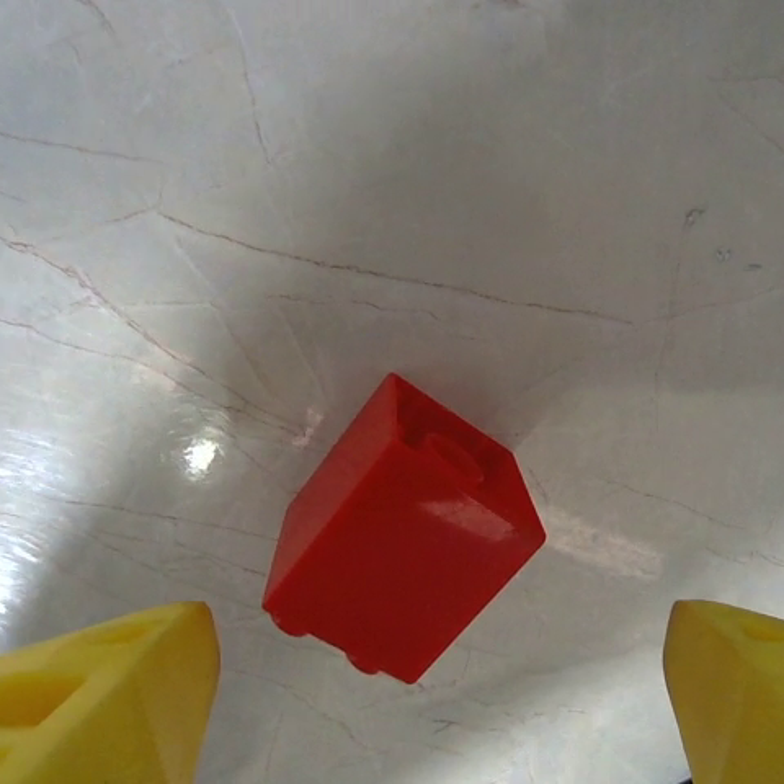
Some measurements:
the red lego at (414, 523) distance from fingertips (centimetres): 2
